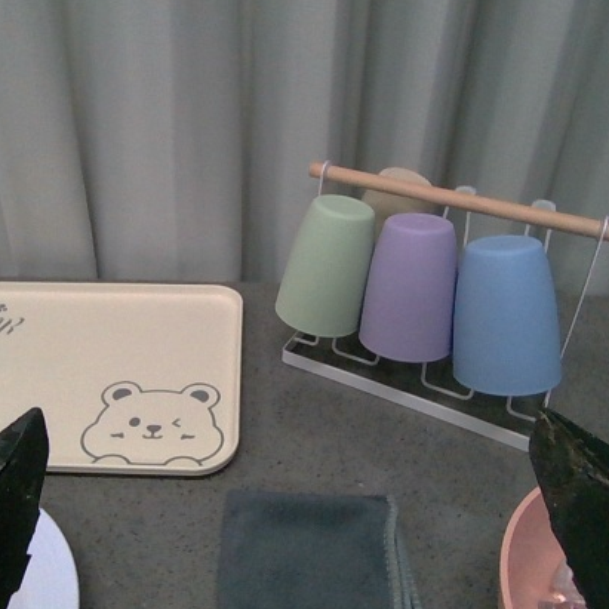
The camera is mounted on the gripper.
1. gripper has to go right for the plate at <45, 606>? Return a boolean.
false
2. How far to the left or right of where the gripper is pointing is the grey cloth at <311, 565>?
4 cm to the right
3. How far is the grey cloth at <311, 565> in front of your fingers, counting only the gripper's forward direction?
16 cm
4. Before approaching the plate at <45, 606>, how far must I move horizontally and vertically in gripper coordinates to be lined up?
12 cm to the left and 26 cm down
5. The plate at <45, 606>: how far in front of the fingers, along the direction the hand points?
13 cm
